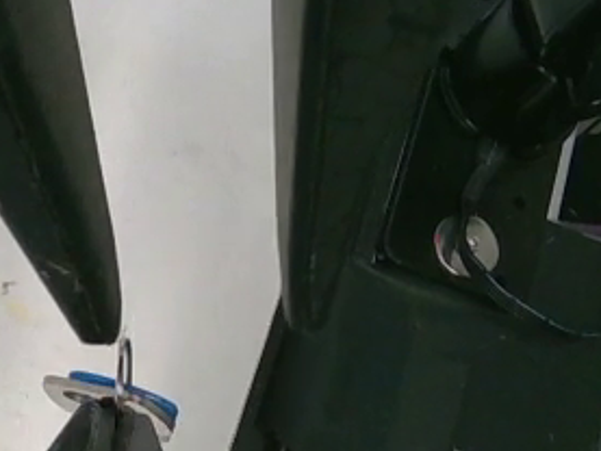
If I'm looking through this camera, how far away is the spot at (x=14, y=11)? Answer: 3.3 in
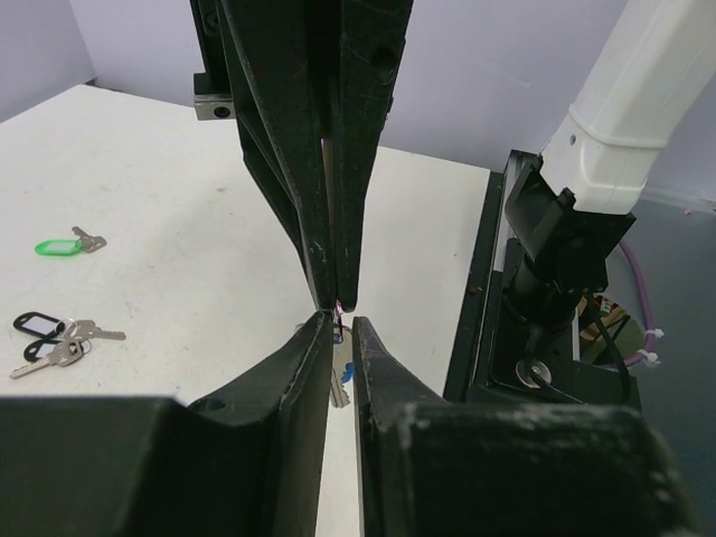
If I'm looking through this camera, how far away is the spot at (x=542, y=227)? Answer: 13.0 in
